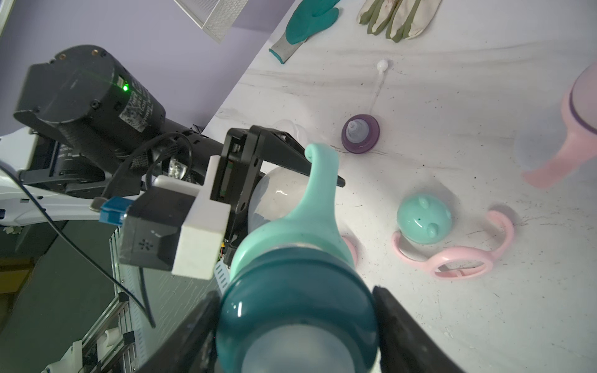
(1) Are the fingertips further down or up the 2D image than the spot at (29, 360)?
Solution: The fingertips are further up in the 2D image.
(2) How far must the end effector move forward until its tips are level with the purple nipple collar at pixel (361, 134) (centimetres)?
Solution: I'd say 29.4 cm.
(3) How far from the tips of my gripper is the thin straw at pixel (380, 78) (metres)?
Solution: It measures 0.406 m.
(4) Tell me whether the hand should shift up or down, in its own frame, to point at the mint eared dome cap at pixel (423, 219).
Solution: In gripper coordinates, the vertical direction toward the mint eared dome cap at pixel (423, 219) is down.
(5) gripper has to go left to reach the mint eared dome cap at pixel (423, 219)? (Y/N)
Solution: N
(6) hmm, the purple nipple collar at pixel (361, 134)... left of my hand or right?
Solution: For the purple nipple collar at pixel (361, 134), it's right.
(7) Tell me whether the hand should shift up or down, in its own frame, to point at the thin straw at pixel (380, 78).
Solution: For pointing at the thin straw at pixel (380, 78), the required vertical shift in the tool frame is up.
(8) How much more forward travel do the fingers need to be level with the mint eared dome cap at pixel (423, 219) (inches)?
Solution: That'd be 6.3 in.
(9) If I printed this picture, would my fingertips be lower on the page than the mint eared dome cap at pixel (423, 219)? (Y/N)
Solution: Y.
